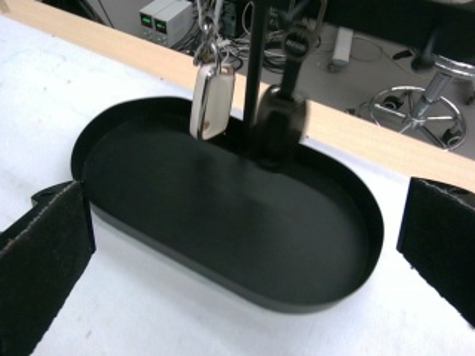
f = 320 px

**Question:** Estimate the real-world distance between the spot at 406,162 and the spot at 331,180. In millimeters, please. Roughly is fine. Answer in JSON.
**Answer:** {"estimate_mm": 115}

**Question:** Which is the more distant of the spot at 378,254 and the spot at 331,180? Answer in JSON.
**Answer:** {"estimate": "spot at 331,180"}

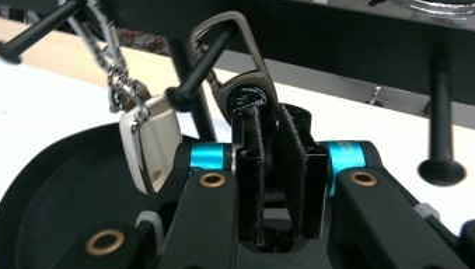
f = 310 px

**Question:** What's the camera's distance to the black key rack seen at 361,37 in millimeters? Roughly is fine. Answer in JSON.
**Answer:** {"estimate_mm": 93}

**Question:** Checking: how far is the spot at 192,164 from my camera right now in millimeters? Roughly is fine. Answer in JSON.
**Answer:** {"estimate_mm": 86}

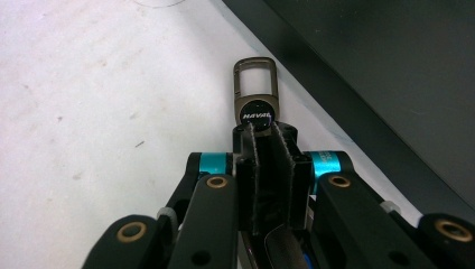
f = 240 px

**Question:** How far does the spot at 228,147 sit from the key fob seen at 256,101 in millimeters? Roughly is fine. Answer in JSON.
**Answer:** {"estimate_mm": 31}

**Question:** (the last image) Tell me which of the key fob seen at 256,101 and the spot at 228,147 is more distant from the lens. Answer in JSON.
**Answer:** {"estimate": "spot at 228,147"}

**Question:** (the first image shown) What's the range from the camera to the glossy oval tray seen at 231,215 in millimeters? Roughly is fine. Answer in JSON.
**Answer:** {"estimate_mm": 304}

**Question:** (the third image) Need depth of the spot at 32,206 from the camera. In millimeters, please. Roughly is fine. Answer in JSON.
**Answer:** {"estimate_mm": 113}

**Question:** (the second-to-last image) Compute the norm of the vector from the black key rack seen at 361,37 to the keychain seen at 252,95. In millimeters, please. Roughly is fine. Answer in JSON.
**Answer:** {"estimate_mm": 38}

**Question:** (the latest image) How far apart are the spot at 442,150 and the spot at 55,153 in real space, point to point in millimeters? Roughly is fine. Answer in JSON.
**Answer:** {"estimate_mm": 186}

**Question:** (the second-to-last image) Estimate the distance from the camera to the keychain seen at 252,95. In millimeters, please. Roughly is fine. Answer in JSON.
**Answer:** {"estimate_mm": 100}

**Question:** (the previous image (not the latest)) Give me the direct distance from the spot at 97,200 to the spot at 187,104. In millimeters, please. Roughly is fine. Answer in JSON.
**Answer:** {"estimate_mm": 219}

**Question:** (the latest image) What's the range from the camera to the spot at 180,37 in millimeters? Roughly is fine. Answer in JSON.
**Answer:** {"estimate_mm": 132}

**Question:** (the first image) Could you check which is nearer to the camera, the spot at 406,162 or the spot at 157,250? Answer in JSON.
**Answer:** {"estimate": "spot at 157,250"}

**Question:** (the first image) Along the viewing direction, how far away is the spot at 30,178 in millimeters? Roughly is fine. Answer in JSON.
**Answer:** {"estimate_mm": 306}

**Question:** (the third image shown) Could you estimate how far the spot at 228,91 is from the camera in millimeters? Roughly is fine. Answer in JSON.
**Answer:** {"estimate_mm": 124}

